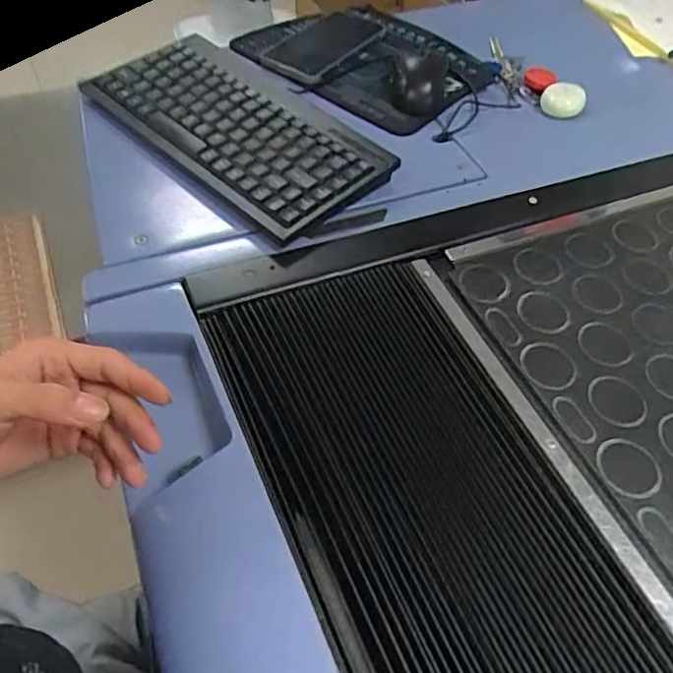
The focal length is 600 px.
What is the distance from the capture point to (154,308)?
0.45m

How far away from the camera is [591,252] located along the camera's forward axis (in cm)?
52.1

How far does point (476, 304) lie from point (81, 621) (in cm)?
41.6

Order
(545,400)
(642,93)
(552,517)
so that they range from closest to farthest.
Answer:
(552,517) → (545,400) → (642,93)

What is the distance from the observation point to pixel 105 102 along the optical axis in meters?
0.56

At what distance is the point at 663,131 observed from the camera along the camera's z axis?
0.64 metres

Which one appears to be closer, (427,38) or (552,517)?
(552,517)

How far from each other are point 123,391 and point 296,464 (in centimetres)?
11.7

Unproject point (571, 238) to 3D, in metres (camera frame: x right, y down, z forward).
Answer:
(0.208, -0.087, 0.530)

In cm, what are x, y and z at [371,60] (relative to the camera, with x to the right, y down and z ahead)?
(4.0, -31.3, 67.9)

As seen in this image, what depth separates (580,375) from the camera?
0.44 meters

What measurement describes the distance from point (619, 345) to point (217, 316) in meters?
0.31

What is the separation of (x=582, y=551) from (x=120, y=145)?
1.645ft

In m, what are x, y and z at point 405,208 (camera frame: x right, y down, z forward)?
(0.062, -0.116, 0.540)

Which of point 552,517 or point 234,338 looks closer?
point 552,517

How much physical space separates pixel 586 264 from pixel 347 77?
1.108 ft

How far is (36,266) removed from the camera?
806mm

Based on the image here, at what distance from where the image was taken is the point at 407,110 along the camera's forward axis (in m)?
0.63

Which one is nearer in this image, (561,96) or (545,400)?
(545,400)

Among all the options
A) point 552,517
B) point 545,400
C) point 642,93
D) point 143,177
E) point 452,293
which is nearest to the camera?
point 552,517

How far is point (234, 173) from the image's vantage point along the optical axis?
50.8cm

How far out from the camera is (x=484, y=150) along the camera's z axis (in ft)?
1.98

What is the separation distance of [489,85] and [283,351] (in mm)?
467
